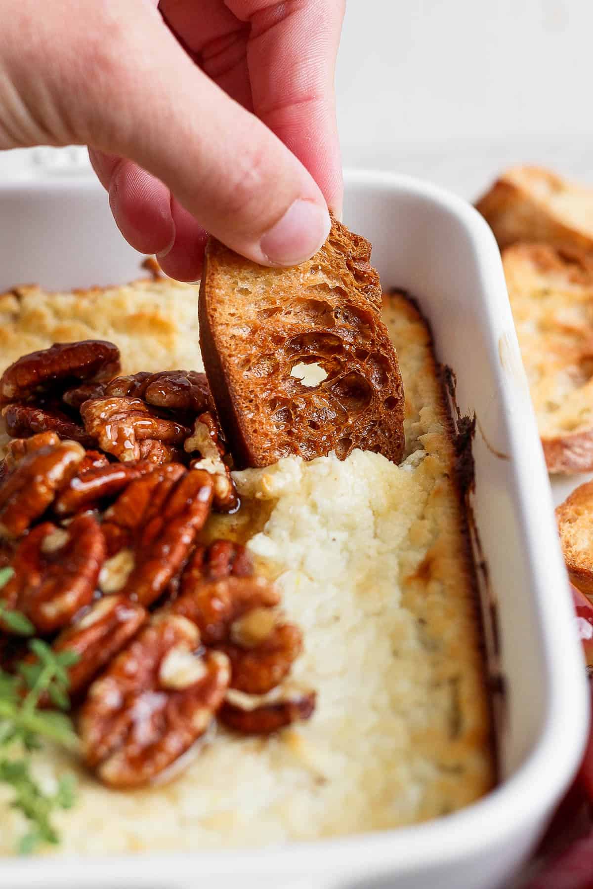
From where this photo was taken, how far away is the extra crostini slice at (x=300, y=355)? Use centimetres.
30.1 cm

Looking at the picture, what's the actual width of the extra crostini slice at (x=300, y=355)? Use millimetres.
40 mm

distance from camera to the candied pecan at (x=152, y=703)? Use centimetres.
23.8 cm

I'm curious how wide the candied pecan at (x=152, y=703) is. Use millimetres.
20 mm

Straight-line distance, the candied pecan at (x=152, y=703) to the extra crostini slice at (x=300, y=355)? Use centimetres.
9.4 cm

